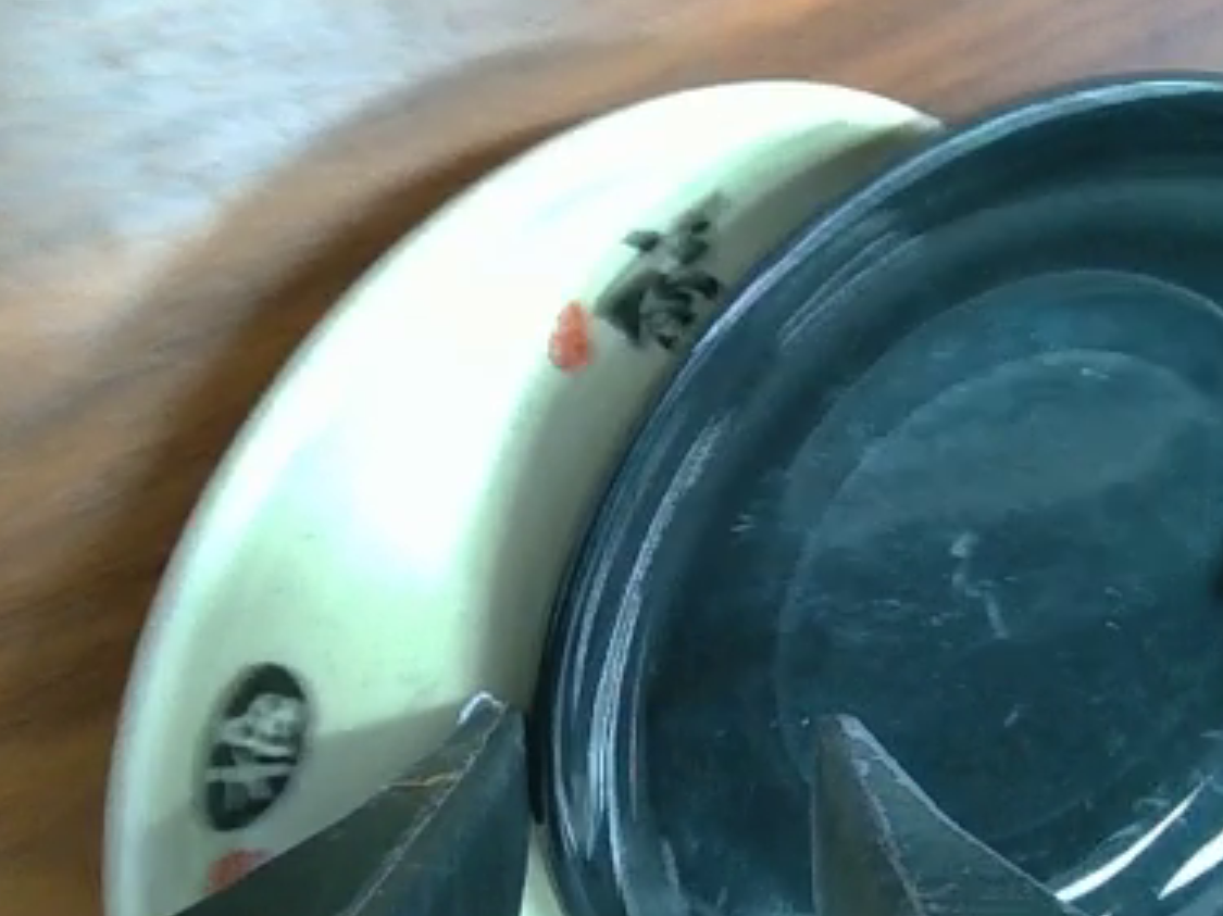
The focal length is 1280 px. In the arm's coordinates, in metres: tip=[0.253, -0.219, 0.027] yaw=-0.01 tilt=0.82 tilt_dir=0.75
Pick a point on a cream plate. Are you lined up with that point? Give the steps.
Cream plate: pixel (379, 539)
Going straight down, the gripper lands at: (636, 721)
Gap right in the image ≈ -0.029 m
Gap up in the image ≈ 0.028 m
Image right, in the arm's axes = (cos(yaw), sin(yaw)) = (cos(-0.01), sin(-0.01)) = (1.000, -0.010)
Image up, in the arm's axes = (-sin(yaw), cos(yaw)) = (0.010, 1.000)
Move = gap right * image right + gap up * image up = -0.029 * (1.000, -0.010) + 0.028 * (0.010, 1.000) = (-0.029, 0.028) m
Goal = tip + move = (0.253, -0.219) + (-0.029, 0.028) = (0.224, -0.191) m
Distance to move = sqrt((-0.029)^2 + 0.028^2) = 0.040 m
Lined up (within 0.02 m)? 0.040 >= 0.02, so no
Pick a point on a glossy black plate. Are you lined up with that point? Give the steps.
Glossy black plate: pixel (947, 490)
Going straight down, the gripper lands at: (636, 721)
Gap right in the image ≈ 0.048 m
Gap up in the image ≈ 0.021 m
Image right, in the arm's axes = (cos(yaw), sin(yaw)) = (cos(-0.01), sin(-0.01)) = (1.000, -0.010)
Image up, in the arm's axes = (-sin(yaw), cos(yaw)) = (0.010, 1.000)
Move = gap right * image right + gap up * image up = 0.048 * (1.000, -0.010) + 0.021 * (0.010, 1.000) = (0.048, 0.021) m
Goal = tip + move = (0.253, -0.219) + (0.048, 0.021) = (0.301, -0.198) m
Distance to move = sqrt(0.048^2 + 0.021^2) = 0.052 m
Lined up (within 0.02 m)? 0.052 >= 0.02, so no
